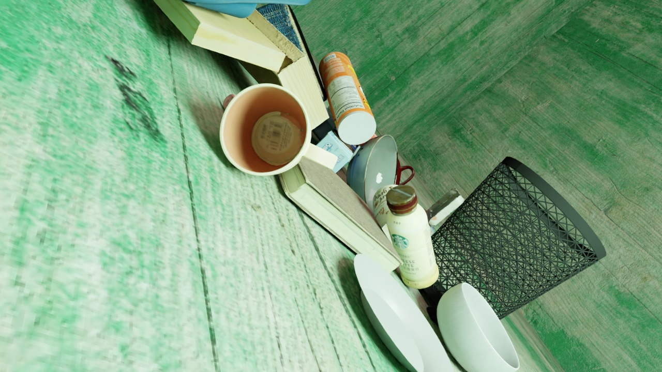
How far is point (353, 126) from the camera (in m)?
0.89
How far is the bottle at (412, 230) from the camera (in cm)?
67.0
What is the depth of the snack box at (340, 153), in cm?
83.8
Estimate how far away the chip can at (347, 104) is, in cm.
82.8
